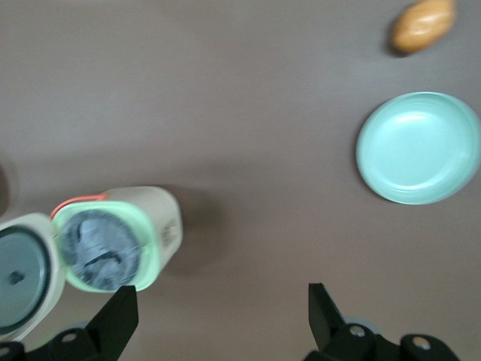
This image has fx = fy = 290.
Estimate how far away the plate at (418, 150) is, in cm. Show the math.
True span ≈ 19.9 cm
Opposite edges: (418, 92), (418, 204)
Span in the image = 204 − 92 = 112 px
Distance = focal length × true span ÷ span in the image = 290 × 19.9 ÷ 112 = 51.5 cm
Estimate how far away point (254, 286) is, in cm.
63.6
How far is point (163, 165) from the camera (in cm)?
60.9
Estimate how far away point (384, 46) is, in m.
0.500
